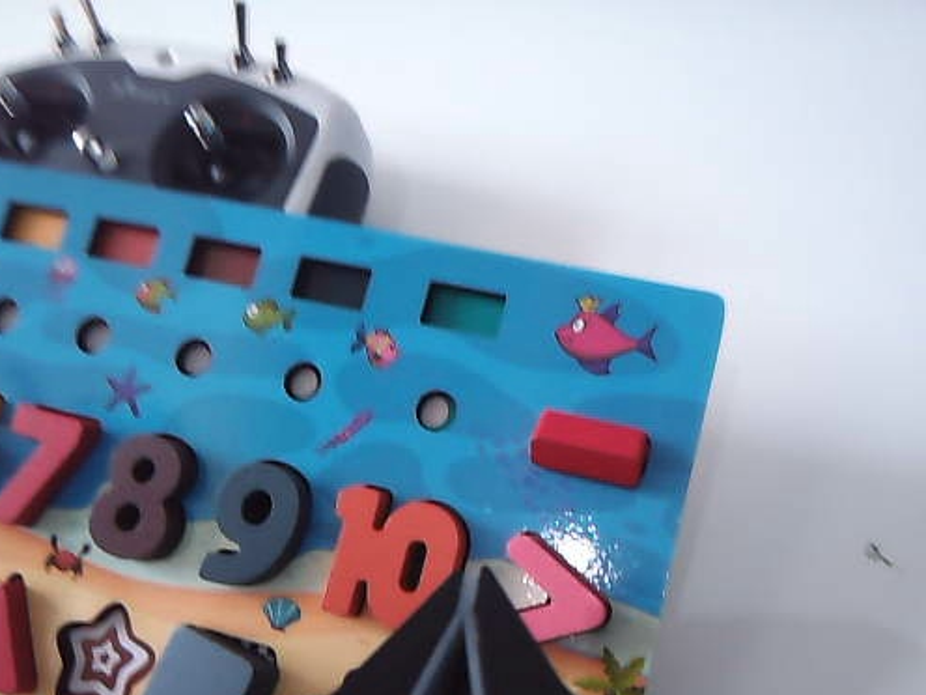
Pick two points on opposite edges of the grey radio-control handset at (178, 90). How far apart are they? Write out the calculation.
True span ≈ 13.9 cm
Edges: (23, 63), (359, 122)
Span in the image = √((359 - 23)² + (122 - 63)²) = 341 px
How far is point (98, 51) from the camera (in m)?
0.34
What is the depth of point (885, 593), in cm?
26.4
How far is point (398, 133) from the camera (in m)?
0.39
